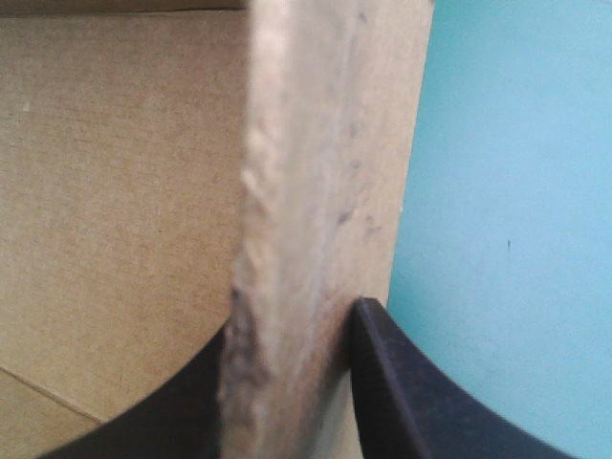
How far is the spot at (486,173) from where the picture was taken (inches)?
14.0 inches
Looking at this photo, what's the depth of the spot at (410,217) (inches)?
14.2 inches
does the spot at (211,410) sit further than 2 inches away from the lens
yep
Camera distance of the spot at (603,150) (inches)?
13.4 inches
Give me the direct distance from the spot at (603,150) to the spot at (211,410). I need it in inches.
14.1 inches
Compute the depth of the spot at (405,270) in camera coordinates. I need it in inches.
13.9 inches
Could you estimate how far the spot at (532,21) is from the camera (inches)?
14.9 inches
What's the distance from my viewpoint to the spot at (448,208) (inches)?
14.0 inches
